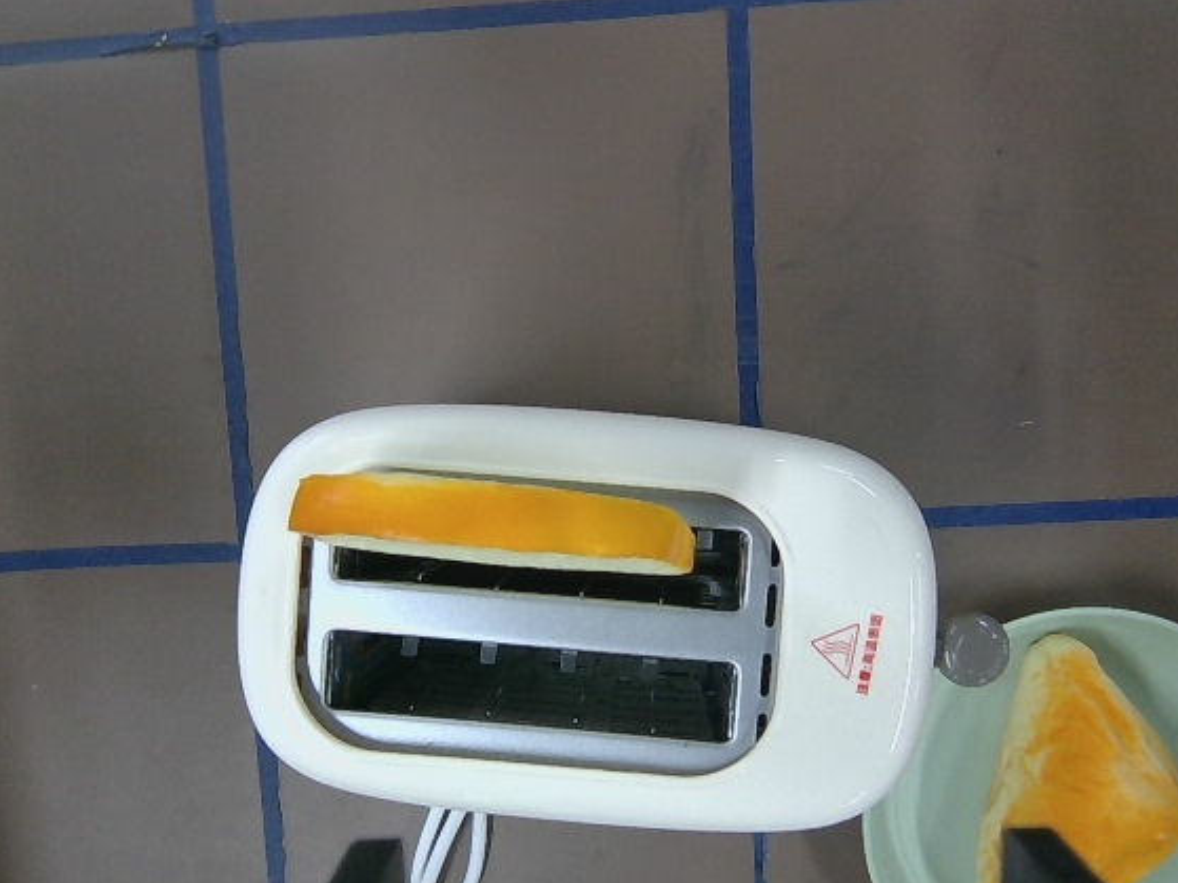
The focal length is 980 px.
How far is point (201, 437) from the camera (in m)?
0.474
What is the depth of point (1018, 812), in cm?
43.6
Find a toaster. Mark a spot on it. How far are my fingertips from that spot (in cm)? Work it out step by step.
Where the fingertips would meet: pixel (696, 852), depth: about 16.0 cm
Toaster: pixel (742, 690), depth: about 31.0 cm
Forward = object depth - fingertip depth = 31.0 - 16.0 = 15.0 cm
Right of the fingertips: about 2.6 cm
Down from the fingertips: about 0.3 cm
Total distance = sqrt(forward^2 + right^2 + down^2) = sqrt(15.0^2 + 2.6^2 + 0.3^2) = 15.2 cm
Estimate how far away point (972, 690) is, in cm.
46.6
